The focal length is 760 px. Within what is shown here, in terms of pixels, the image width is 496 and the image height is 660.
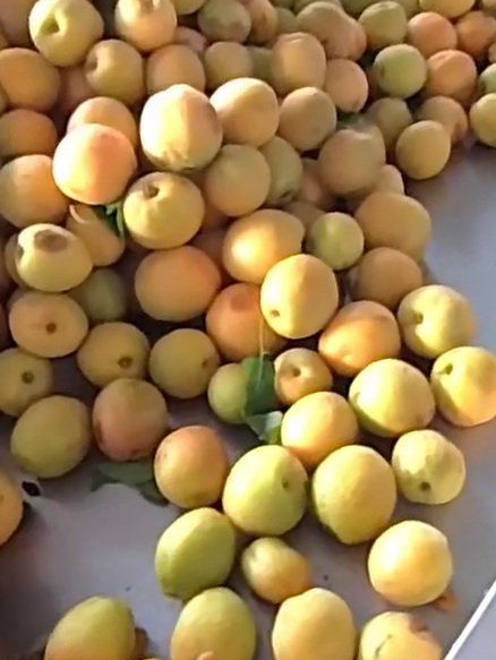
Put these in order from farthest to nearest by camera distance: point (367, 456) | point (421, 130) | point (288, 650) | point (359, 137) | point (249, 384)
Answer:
1. point (421, 130)
2. point (359, 137)
3. point (249, 384)
4. point (367, 456)
5. point (288, 650)

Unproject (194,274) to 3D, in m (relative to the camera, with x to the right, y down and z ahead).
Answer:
(-0.034, -0.036, 0.487)

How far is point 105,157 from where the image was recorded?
0.45 m

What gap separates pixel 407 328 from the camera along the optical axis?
0.46 m

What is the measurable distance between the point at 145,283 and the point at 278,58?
0.636 feet

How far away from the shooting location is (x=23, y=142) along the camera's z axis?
19.77 inches

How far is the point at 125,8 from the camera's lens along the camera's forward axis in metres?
0.50

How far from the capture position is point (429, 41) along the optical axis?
64.1 centimetres

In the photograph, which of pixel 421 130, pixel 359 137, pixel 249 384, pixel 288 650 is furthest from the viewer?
pixel 421 130

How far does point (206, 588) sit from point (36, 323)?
7.28 inches

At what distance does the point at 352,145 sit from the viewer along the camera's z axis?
20.05 inches

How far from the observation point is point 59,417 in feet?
1.48

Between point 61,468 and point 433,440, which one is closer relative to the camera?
point 433,440

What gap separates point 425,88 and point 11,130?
1.053ft

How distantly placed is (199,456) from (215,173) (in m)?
0.17

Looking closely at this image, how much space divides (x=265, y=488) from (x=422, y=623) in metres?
0.10

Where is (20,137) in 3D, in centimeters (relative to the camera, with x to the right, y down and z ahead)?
(-14.8, -12.6, 50.2)

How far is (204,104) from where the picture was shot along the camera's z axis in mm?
445

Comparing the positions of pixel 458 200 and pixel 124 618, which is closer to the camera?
pixel 124 618

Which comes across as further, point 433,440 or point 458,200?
point 458,200

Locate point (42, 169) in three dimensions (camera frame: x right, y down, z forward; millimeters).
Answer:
(-126, -100, 474)

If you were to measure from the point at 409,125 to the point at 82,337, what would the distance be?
11.61 inches

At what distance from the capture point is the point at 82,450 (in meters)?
0.46
